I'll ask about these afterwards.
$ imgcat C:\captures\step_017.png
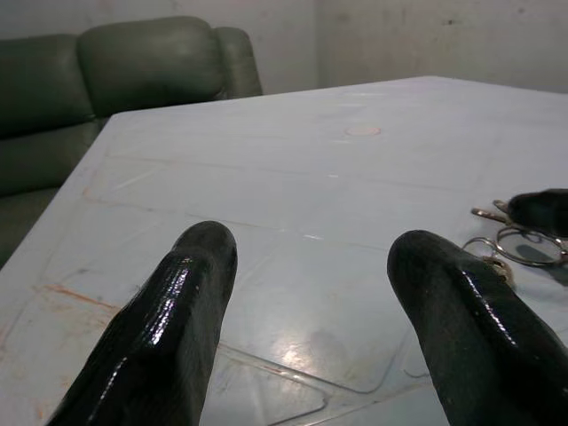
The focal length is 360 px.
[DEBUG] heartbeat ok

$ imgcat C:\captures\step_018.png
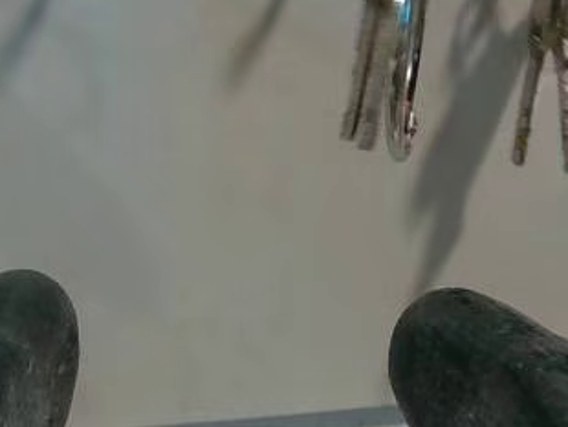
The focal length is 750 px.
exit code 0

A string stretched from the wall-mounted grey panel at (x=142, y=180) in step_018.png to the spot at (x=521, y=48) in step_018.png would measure twelve centimetres.
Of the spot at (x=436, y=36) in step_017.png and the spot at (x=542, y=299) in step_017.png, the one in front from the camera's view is the spot at (x=542, y=299) in step_017.png.
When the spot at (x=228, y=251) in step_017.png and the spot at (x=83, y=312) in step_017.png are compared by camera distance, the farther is the spot at (x=83, y=312) in step_017.png.
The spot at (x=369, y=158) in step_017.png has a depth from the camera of forty-two centimetres.
